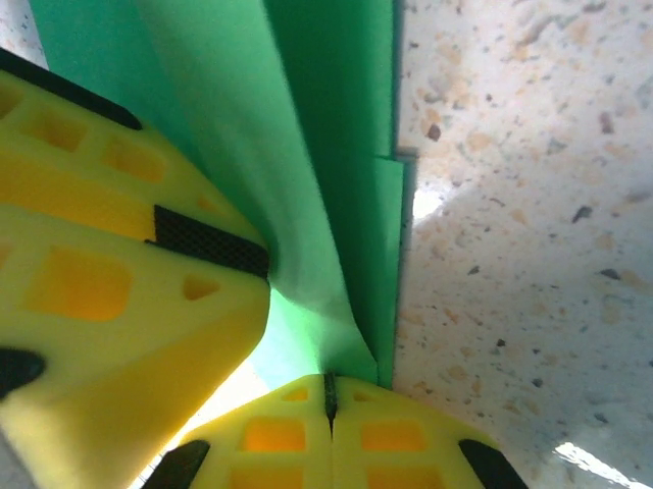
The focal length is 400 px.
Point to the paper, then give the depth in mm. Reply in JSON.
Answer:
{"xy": [336, 152], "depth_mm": 63}

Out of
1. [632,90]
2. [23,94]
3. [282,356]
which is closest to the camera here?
[632,90]

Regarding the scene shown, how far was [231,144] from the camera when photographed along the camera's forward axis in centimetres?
7.2

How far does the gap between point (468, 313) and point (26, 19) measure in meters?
0.125

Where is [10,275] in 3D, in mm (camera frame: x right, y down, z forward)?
(-34, 3, 42)

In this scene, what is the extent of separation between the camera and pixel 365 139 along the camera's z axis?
0.061 m

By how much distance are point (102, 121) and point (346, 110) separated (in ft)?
0.146

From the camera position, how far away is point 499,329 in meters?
0.064

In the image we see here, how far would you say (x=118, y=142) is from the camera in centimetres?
7.0

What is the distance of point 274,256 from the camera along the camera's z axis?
0.078m

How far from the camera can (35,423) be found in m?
0.037

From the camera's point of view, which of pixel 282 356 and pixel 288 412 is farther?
pixel 282 356

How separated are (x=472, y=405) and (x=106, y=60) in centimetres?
10.4

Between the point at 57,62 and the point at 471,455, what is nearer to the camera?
the point at 471,455

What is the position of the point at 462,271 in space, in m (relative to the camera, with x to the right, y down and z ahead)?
(0.021, 0.004, 0.063)

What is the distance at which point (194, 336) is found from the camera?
0.171 ft

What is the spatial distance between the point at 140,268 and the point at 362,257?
0.035 metres

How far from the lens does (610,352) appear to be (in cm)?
5.6
